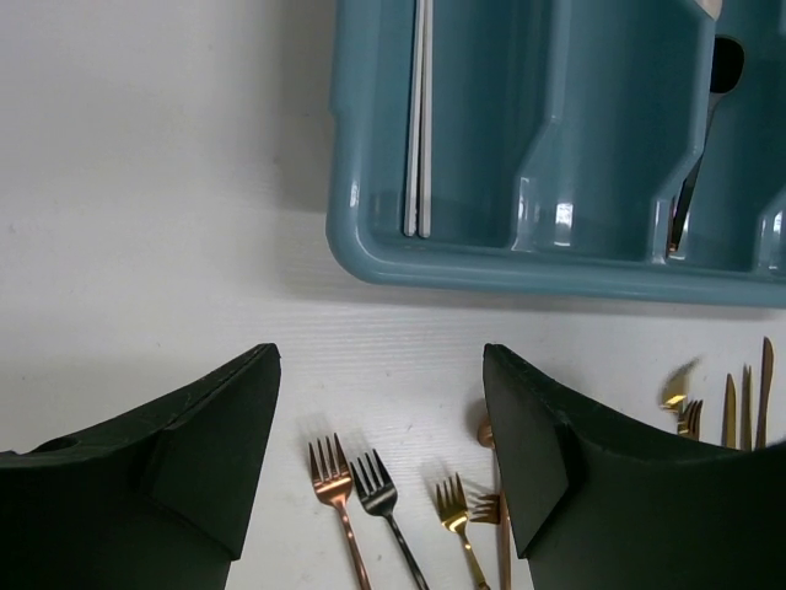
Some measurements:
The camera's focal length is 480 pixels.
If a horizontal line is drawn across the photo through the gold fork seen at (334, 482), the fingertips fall above it.
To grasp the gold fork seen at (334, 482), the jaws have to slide left.
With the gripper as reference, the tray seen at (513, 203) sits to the right.
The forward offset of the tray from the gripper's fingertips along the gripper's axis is 16.8 centimeters.
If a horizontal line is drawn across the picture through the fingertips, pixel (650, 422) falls below it.
